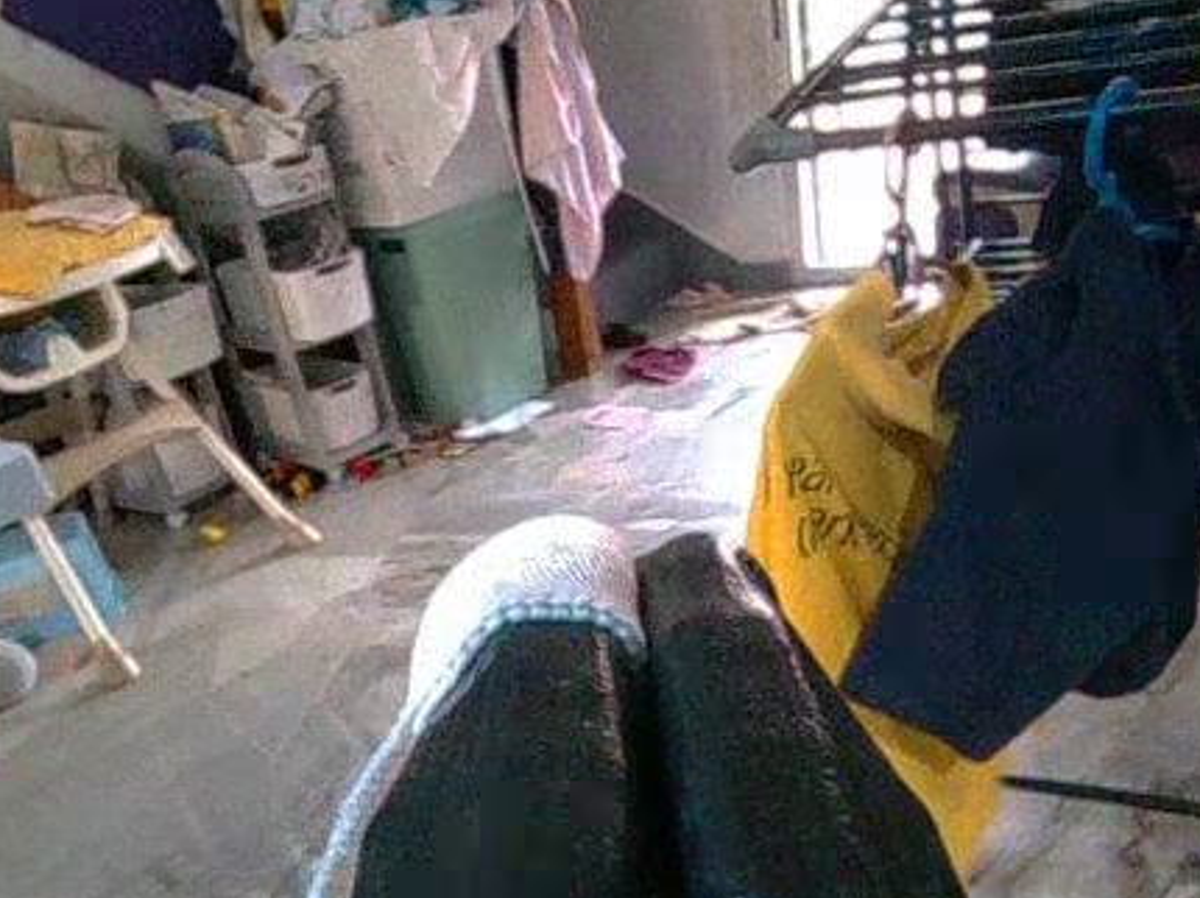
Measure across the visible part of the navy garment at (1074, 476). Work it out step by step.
True span ≈ 35.0 cm
Endpoints: (983, 757), (1151, 243)
Span in the image = sqrt((1151 - 983)^2 + (757 - 243)^2) = 541 px
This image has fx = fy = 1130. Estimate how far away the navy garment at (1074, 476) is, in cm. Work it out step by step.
Depth = focal length * true span / span in the image = 1130 * 35.0 / 541 = 73.1 cm
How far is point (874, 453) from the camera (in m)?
0.754
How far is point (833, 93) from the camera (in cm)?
85.2
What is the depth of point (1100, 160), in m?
0.689
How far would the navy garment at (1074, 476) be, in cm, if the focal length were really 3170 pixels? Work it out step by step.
Depth = focal length * true span / span in the image = 3170 * 35.0 / 541 = 205.1 cm
